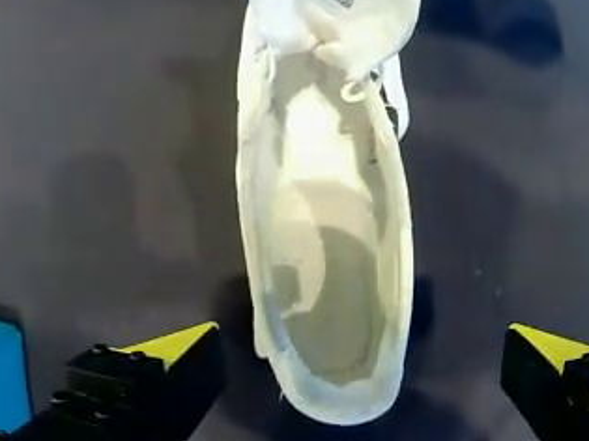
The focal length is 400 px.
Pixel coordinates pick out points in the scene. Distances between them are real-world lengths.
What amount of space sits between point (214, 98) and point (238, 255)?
11.2 cm

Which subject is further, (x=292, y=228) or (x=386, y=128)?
(x=292, y=228)

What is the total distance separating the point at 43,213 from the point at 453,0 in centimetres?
37.5

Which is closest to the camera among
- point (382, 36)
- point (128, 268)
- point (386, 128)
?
point (382, 36)

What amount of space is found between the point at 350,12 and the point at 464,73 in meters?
0.163

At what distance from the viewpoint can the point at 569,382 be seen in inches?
2.41

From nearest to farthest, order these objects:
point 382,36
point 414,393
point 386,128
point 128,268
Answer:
1. point 382,36
2. point 386,128
3. point 414,393
4. point 128,268

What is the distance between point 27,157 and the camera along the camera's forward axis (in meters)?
0.276

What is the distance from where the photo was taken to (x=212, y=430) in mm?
243

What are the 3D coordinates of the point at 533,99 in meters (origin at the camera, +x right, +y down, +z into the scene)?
(0.186, -0.093, 0.258)

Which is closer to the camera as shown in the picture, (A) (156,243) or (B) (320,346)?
(B) (320,346)

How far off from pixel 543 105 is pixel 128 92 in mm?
327

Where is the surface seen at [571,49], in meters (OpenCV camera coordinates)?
(0.241, -0.150, 0.262)

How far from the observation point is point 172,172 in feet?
0.873

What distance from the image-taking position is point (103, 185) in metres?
0.268

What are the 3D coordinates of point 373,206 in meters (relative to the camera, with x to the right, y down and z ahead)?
(0.048, -0.008, 0.240)

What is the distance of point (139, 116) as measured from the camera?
273 mm

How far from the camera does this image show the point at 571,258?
24.2 centimetres

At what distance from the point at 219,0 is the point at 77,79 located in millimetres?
136

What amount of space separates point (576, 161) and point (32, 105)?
458 mm

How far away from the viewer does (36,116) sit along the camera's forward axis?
0.280m

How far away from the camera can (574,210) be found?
9.68 inches

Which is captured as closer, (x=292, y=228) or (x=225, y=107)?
(x=292, y=228)
